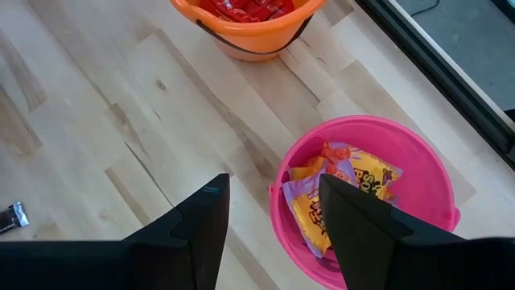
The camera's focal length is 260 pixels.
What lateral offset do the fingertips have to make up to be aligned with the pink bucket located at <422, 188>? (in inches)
5.5 inches to the right, approximately.
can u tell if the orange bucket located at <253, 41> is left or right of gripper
Left, no doubt.
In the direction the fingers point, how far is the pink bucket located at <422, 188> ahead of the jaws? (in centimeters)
The pink bucket located at <422, 188>: 11.1 centimeters.
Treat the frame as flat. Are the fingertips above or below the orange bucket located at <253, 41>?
The fingertips appear below the orange bucket located at <253, 41> in the frame.
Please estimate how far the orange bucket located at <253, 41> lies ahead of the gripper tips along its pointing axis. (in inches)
Looks like 5.7 inches.
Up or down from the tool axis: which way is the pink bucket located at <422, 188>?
It's down.
